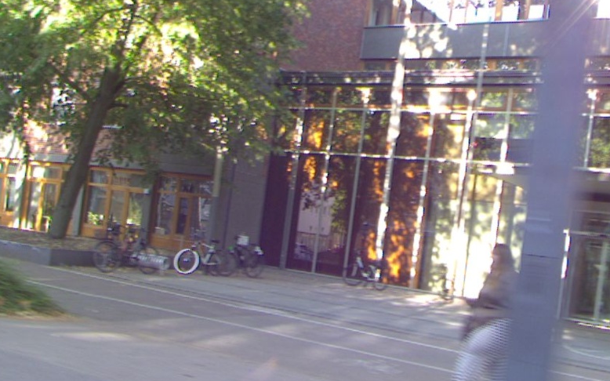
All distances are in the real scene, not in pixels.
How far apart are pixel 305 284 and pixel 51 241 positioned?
295 inches

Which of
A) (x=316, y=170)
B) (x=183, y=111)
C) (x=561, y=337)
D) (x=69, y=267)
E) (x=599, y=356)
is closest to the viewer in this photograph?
(x=561, y=337)

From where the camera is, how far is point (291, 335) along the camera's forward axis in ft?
38.1

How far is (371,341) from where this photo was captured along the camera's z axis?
39.1ft

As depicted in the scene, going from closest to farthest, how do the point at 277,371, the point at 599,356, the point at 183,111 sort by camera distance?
the point at 277,371 → the point at 599,356 → the point at 183,111

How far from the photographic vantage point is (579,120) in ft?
11.7

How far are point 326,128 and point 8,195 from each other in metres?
16.3

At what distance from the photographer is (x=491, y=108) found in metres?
25.2

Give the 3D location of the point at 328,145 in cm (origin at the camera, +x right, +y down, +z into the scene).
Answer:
(91, -157, 2880)

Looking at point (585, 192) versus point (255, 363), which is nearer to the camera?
point (585, 192)

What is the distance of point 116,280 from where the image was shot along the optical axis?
17.5m

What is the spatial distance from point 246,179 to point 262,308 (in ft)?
47.8

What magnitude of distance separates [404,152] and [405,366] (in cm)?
2348

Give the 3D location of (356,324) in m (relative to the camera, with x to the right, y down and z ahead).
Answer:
(0.95, 2.35, 13.96)

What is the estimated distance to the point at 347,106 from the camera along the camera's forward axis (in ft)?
93.7

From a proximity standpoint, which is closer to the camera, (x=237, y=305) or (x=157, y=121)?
(x=237, y=305)

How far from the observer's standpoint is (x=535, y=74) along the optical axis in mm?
3714

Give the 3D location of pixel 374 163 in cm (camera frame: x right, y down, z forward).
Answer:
(306, -112, 3350)

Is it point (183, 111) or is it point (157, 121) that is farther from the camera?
point (183, 111)

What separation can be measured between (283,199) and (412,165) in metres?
5.54

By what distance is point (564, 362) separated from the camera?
3.56 meters

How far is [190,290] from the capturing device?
55.3 feet

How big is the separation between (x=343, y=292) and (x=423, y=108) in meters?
8.21
